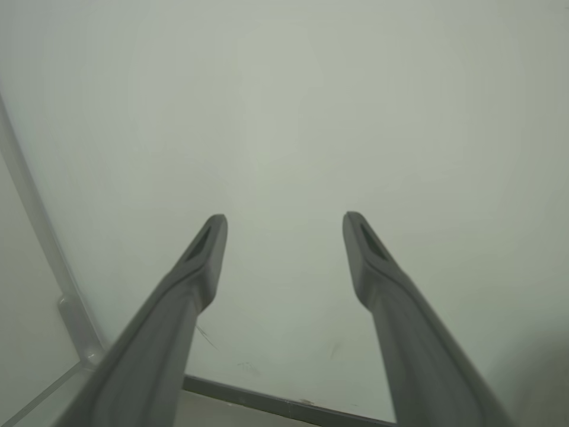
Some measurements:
<question>Determine whether the spot at pixel (192,187) is positioned farther from the camera than the spot at pixel (8,211).</question>
<answer>No</answer>
<question>Tell me how far into the scene the plain pale wall at pixel (306,118) sits, measured from the camera. I need it in mm. It may not be in the frame, in which case answer 'can't see it'.</question>
<answer>349 mm</answer>
